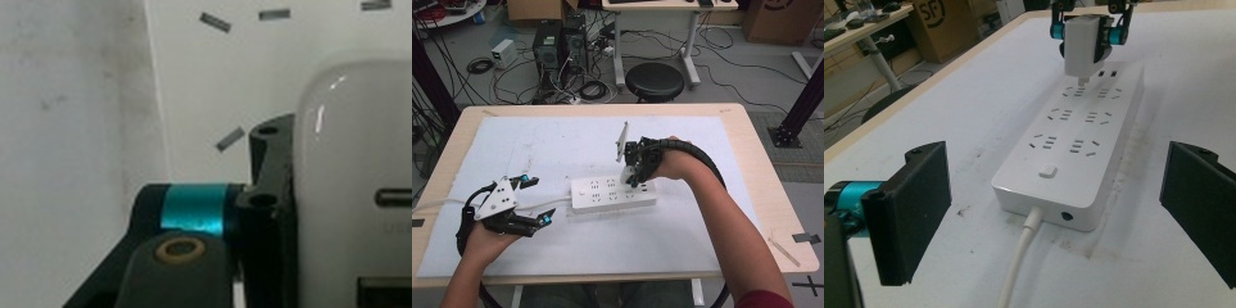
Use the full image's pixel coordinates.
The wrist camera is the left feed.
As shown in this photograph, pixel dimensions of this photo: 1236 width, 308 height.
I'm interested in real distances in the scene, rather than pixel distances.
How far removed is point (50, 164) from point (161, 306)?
0.394 ft

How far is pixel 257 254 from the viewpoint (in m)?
0.082

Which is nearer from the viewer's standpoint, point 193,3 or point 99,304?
point 99,304

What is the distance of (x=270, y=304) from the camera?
0.084 meters

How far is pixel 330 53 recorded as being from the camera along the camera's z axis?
0.452ft

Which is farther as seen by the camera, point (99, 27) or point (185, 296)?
point (99, 27)

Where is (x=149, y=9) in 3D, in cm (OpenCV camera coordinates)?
(-1.2, -3.5, 14.4)

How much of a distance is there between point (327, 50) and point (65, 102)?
3.13 inches

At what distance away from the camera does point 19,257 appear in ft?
0.587

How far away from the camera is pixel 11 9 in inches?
7.03

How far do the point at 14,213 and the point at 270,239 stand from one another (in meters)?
0.117

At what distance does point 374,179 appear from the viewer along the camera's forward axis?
0.079 metres

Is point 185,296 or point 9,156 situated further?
point 9,156

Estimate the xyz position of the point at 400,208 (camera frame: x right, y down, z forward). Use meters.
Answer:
(0.028, 0.008, 0.079)

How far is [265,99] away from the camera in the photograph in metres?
0.140

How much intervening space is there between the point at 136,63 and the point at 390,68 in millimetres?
106

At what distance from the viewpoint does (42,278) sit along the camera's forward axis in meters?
0.178
